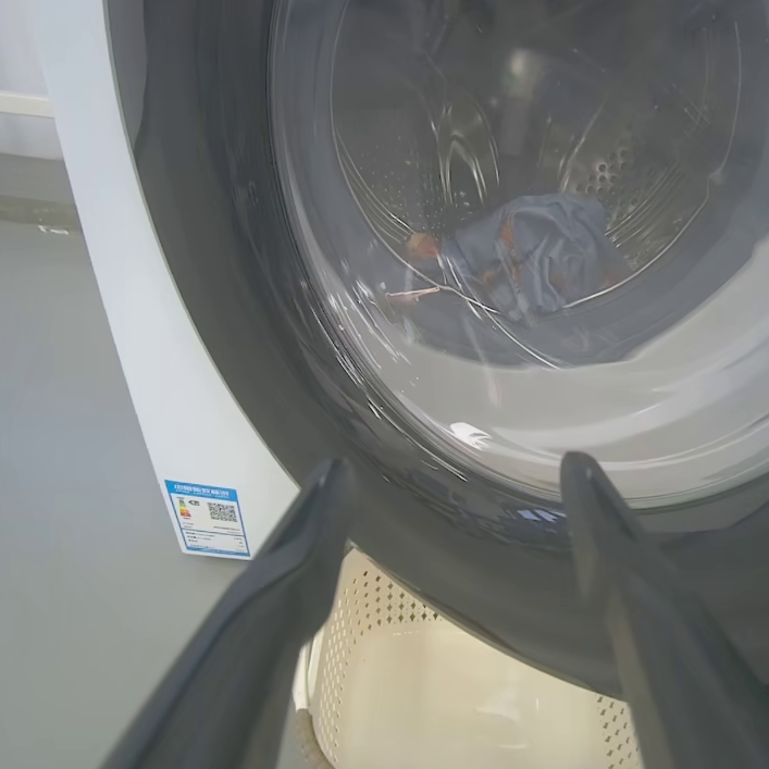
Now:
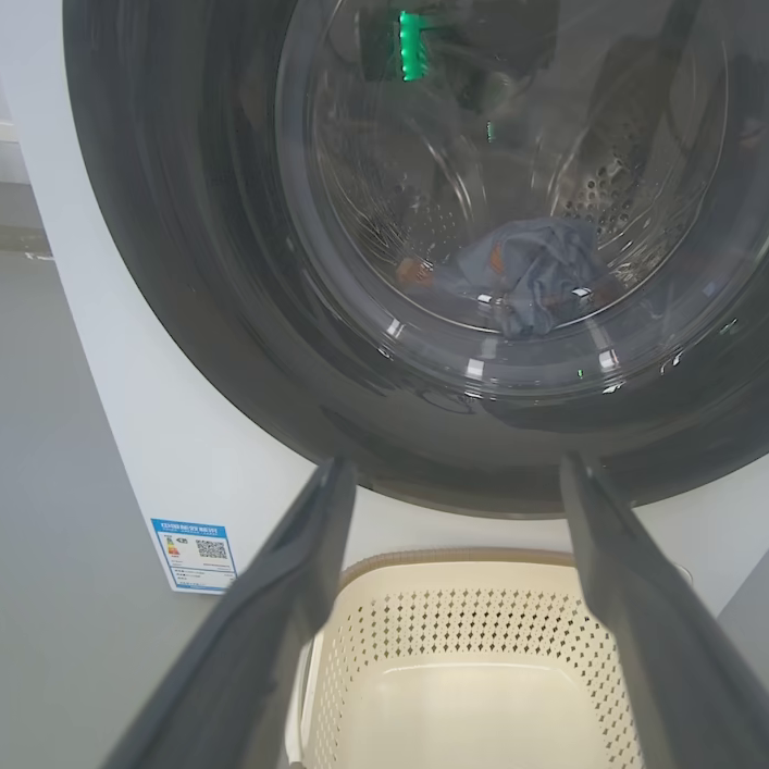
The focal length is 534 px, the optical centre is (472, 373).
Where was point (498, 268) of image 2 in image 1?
[508, 241]
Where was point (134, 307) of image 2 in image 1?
[155, 271]
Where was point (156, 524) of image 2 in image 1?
[169, 486]
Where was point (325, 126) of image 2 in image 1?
[344, 99]
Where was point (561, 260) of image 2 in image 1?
[569, 236]
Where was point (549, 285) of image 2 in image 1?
[557, 261]
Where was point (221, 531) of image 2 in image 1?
[232, 494]
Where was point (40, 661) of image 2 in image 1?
[55, 617]
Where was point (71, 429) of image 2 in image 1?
[85, 397]
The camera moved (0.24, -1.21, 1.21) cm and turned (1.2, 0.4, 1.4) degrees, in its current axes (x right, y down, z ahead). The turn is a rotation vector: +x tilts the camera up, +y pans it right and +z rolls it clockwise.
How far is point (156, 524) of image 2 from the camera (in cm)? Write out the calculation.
Same point in image 1: (169, 486)
Lens distortion: small
With the camera's turn undone = (169, 486) rotated by (-1.2, -0.4, -1.4) degrees = (166, 506)
Disparity in y = 506 − 524 = -18 px
Pixels from centre = 506 − 373 = 133 px
Depth = (focal length × move down − pixels from centre × move ahead) ÷ disparity = (534 × (-1.21) − 133 × 1.21) ÷ (-18) = (-646.14 − 160.93) ÷ (-18) = -807.07 ÷ (-18) = 44.8 cm
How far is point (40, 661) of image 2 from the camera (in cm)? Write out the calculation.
Same point in image 1: (55, 617)
Lens distortion: too large to triangulate
Depth ≈ 45.4 cm
